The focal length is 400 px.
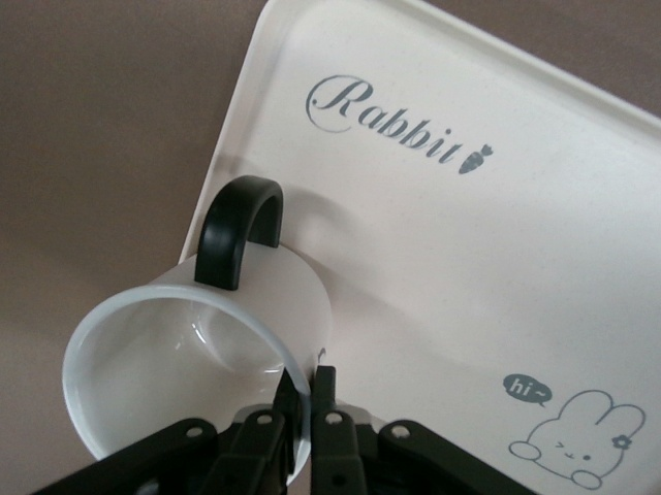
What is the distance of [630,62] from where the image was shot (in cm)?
16.3

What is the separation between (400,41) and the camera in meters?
0.17

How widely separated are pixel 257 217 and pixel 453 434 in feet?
0.56

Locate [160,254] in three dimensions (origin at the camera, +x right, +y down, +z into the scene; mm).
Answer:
(-98, 1, 226)

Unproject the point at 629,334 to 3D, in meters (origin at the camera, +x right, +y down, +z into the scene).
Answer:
(0.148, 0.041, 0.198)

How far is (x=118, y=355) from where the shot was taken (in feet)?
0.53

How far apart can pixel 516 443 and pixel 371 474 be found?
164mm

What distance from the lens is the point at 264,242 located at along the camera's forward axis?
0.19 m

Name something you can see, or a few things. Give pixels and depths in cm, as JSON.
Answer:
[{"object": "cup", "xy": [196, 361], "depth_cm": 20.1}]

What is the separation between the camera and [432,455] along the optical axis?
0.10 m

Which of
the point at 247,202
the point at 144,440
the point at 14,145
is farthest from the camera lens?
the point at 14,145

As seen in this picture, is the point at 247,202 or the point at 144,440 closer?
the point at 144,440

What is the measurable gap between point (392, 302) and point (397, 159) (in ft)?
0.24

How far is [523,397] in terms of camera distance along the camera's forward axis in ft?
0.72

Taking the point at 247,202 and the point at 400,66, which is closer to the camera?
the point at 247,202

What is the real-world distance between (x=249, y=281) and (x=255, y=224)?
3.9 centimetres

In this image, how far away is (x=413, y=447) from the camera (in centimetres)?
10.3

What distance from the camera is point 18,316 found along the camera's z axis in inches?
10.13
